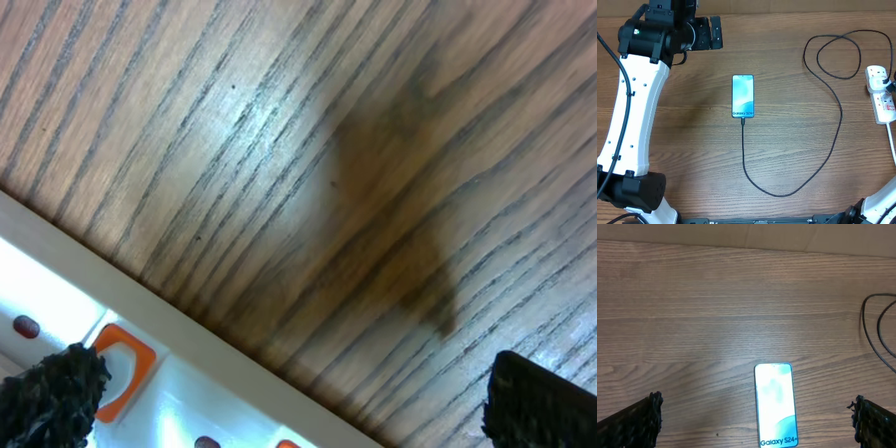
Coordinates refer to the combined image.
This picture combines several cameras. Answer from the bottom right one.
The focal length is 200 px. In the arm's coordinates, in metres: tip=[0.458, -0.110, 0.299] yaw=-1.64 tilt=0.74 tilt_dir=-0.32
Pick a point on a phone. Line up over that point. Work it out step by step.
Phone: at (759, 405)
Spot straight below the gripper: (723, 393)
Error right in the picture ≈ 0.069 m
Error up in the picture ≈ -0.021 m
Picture right, in the arm's axes = (cos(yaw), sin(yaw)) = (cos(-1.64), sin(-1.64)) = (-0.069, -0.998)
Picture up, in the arm's axes = (-sin(yaw), cos(yaw)) = (0.998, -0.069)
Move = error right × picture right + error up × picture up = 0.069 × (-0.069, -0.998) + (-0.021) × (0.998, -0.069) = (-0.026, -0.067) m
Target = tip + move = (0.458, -0.110) + (-0.026, -0.067) = (0.432, -0.177) m
Distance to move = √((-0.026)² + (-0.067)²) = 0.072 m
Lined up already (within 0.02 m)? 0.072 ≥ 0.02, so no
